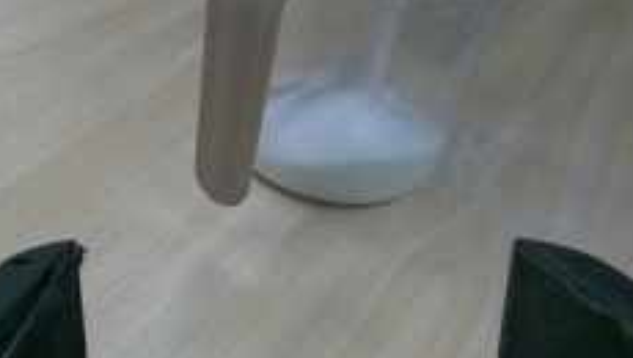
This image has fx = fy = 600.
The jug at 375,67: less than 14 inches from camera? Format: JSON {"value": true}
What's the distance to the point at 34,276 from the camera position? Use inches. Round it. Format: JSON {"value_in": 3}
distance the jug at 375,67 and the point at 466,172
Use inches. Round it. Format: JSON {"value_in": 3}
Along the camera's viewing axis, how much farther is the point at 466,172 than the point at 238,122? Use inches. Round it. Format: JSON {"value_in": 3}
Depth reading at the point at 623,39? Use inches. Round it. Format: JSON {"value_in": 12}
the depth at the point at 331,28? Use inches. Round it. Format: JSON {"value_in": 6}
